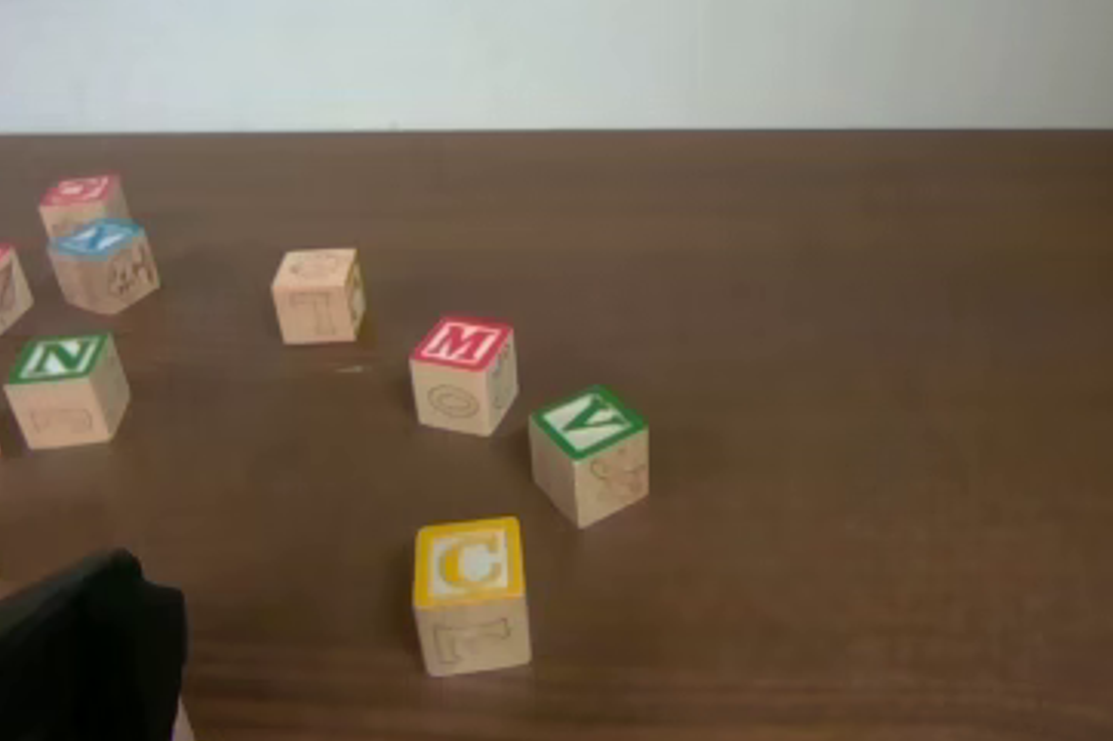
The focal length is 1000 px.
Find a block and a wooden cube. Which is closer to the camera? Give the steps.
Block: pixel (459, 361), depth ≈ 36.7 cm
Wooden cube: pixel (475, 631), depth ≈ 28.1 cm
Comparison: 28.1 < 36.7
Answer: wooden cube
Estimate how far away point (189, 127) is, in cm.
63.0
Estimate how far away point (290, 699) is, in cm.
28.1
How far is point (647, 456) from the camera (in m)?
0.367
